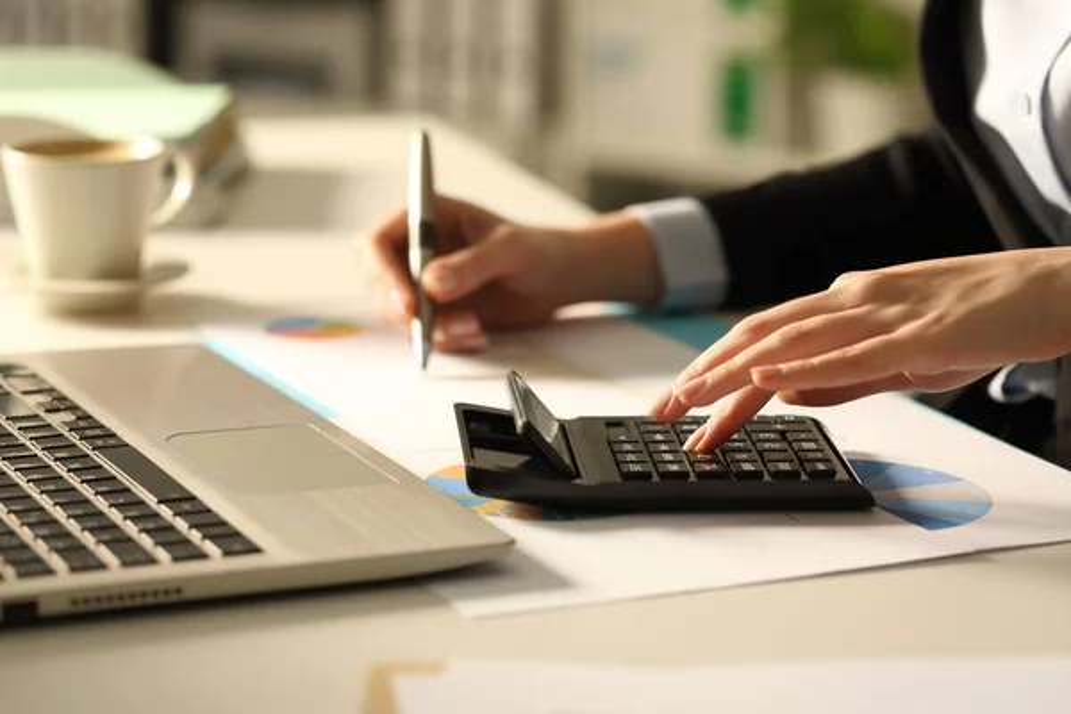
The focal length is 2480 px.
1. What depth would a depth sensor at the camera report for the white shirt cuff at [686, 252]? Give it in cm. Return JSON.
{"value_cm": 139}
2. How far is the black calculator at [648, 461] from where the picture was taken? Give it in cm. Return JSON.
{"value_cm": 106}
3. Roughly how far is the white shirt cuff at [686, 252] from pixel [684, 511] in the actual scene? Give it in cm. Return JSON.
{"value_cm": 36}
